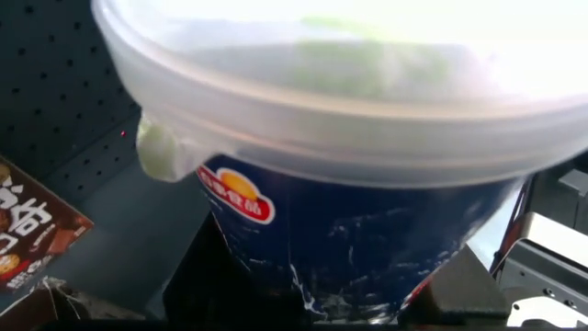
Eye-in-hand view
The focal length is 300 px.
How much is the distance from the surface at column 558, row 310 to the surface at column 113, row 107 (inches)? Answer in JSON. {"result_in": 22.9}
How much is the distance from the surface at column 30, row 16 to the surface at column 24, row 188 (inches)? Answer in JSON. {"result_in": 5.6}
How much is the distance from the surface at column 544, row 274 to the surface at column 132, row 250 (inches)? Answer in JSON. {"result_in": 20.0}
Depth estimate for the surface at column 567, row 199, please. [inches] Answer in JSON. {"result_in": 17.4}
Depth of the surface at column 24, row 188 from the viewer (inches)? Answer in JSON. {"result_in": 9.9}
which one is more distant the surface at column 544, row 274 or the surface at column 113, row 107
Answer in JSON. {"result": "surface at column 544, row 274"}
